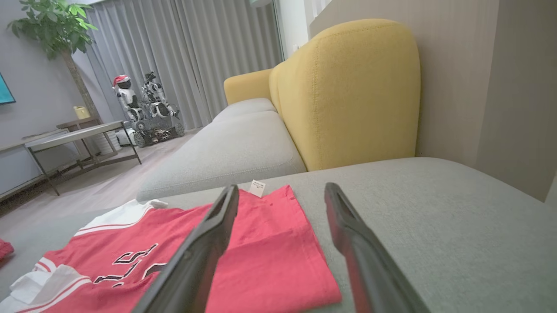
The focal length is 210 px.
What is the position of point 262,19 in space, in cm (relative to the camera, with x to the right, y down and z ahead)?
(-25.8, -234.2, 320.8)

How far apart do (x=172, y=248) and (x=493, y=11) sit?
0.656m

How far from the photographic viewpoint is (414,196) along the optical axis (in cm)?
32.7

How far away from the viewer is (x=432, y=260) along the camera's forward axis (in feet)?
0.725

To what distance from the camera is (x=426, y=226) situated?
26.4 centimetres

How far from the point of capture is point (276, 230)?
28.6 cm

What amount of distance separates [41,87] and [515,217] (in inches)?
151.05

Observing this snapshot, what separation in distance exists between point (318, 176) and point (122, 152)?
3413 mm

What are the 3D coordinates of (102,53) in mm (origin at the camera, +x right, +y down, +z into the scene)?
(-2708, -1855, 3164)

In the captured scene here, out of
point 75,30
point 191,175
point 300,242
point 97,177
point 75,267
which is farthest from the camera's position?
point 75,30

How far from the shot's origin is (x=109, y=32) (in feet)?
10.092

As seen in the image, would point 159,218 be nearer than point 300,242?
No

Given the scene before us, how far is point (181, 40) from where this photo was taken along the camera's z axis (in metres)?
3.225

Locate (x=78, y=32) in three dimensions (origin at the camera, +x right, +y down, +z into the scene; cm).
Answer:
(-244.9, -173.7, 247.3)

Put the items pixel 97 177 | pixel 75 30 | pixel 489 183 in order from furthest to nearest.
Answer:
pixel 75 30, pixel 97 177, pixel 489 183

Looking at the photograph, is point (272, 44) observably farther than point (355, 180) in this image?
Yes

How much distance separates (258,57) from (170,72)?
1418 mm

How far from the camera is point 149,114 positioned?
3204mm

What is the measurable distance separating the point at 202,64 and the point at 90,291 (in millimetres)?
3790

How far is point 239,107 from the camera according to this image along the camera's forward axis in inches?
84.89

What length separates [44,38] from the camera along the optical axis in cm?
230.3

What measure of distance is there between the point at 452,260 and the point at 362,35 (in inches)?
19.76

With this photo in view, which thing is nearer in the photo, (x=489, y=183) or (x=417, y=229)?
(x=417, y=229)
